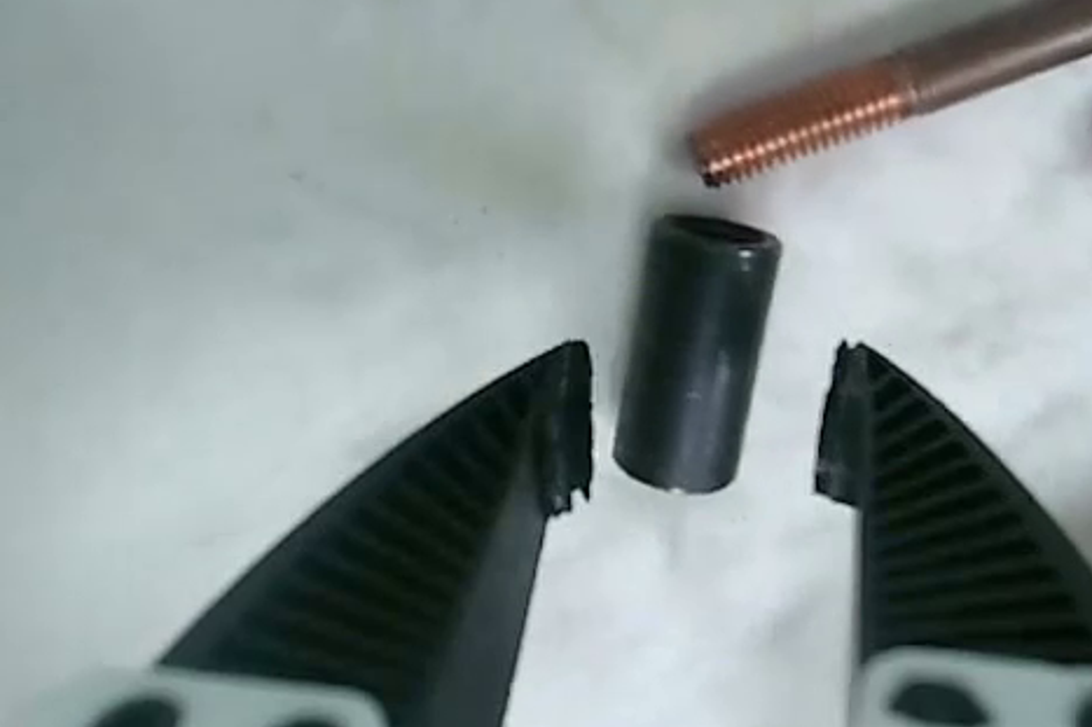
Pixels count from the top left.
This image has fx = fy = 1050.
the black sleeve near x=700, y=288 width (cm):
2
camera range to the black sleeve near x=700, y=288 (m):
0.14
